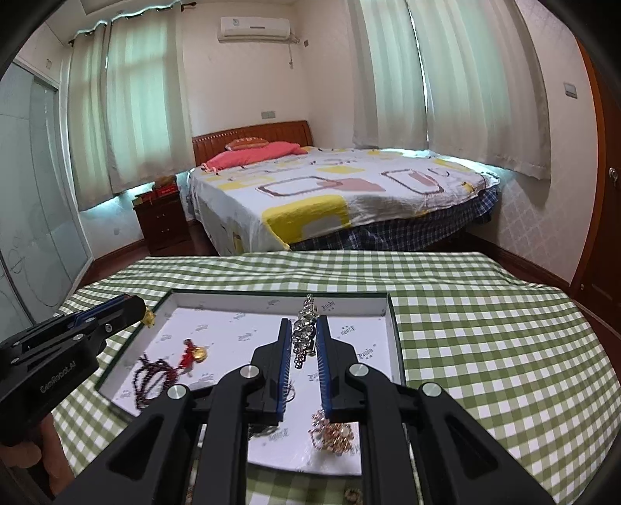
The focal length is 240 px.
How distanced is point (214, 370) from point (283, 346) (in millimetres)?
202

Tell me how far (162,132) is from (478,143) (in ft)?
8.68

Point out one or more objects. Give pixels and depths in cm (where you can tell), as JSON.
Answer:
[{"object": "gold charm", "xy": [194, 354], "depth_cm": 26.0}, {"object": "table", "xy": [485, 330], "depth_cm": 23.8}, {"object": "silver rhinestone chain", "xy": [305, 334]}, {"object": "dark red bead string", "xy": [151, 375]}]

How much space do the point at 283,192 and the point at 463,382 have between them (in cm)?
63.2

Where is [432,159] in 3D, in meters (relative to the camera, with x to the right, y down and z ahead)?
(0.855, -0.706, 1.275)

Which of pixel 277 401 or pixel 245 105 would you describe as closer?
pixel 277 401

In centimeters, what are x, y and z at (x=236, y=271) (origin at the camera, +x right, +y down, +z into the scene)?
(-12.9, 0.9, 45.6)

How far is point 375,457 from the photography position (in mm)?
40

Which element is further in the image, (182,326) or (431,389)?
(182,326)

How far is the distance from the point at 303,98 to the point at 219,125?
43.69 inches

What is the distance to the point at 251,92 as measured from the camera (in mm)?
2124

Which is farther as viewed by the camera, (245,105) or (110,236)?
(245,105)

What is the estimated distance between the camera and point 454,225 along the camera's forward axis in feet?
3.02

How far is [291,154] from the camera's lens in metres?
2.09

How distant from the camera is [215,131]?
213.6cm

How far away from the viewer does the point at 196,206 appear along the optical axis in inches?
69.51

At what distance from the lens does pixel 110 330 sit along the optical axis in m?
0.11

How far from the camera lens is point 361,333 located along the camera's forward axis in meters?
0.28
